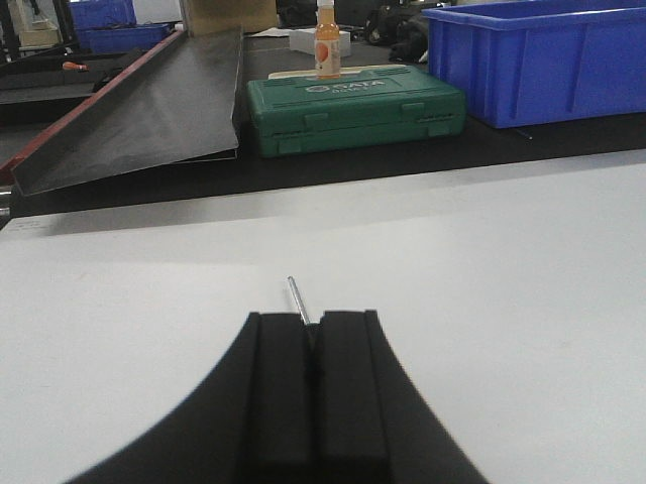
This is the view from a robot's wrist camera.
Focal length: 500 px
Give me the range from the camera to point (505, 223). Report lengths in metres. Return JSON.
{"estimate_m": 0.621}
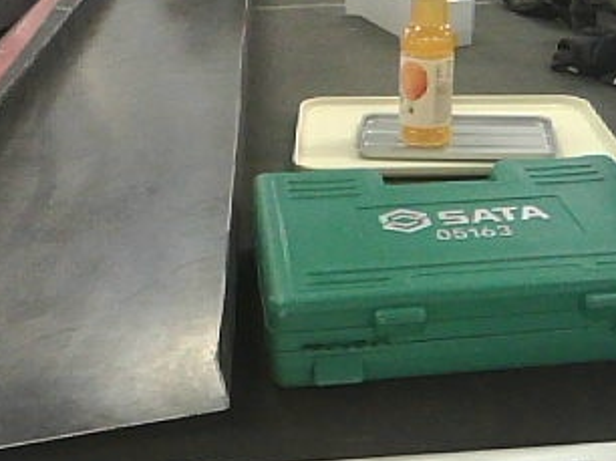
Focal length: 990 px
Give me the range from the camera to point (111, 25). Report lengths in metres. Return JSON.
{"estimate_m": 1.724}
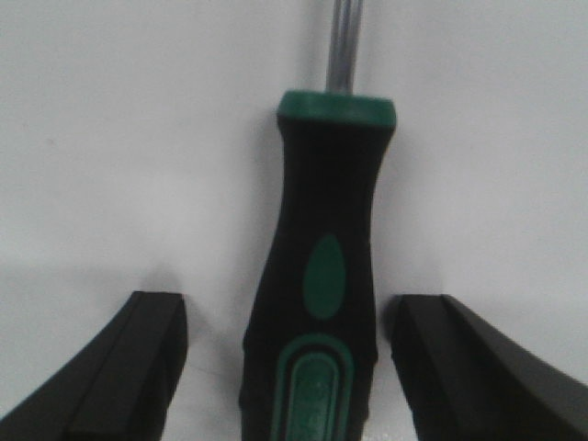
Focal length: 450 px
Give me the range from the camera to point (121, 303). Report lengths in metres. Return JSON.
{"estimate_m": 0.125}
